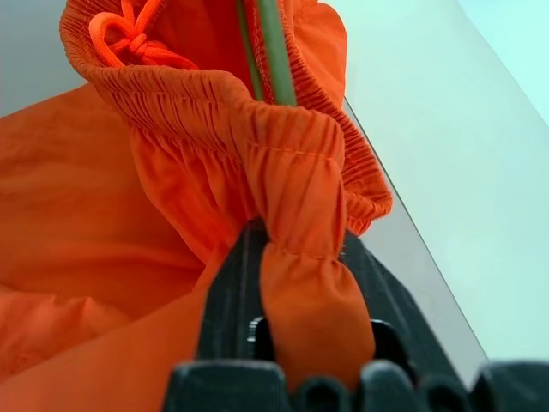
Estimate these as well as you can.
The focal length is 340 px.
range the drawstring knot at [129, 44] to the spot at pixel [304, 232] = 10.8cm
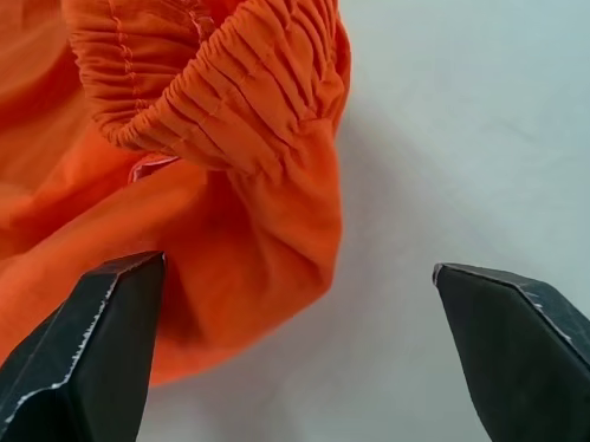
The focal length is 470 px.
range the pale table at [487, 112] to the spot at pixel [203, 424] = 14.5cm
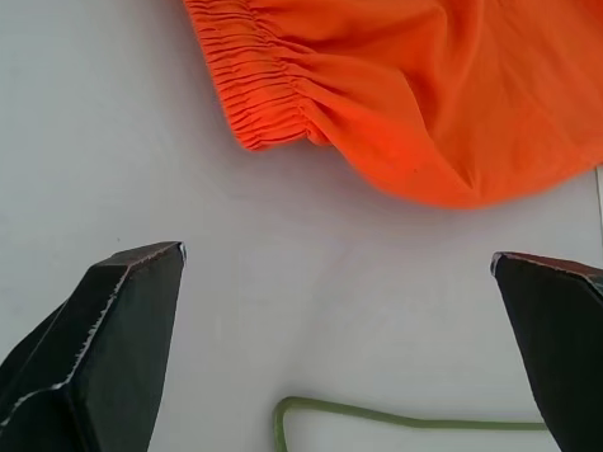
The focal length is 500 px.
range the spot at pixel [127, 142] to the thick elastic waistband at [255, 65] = 5.0cm
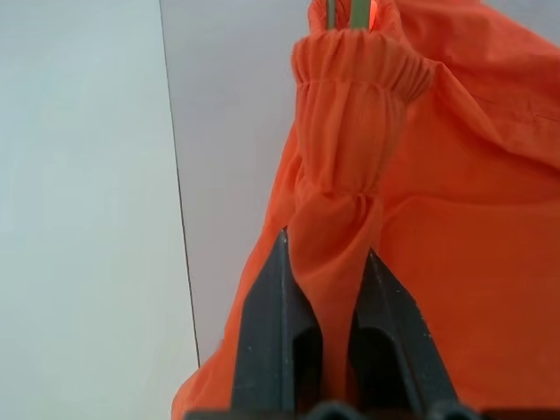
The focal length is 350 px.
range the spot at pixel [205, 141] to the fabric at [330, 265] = 30.9cm
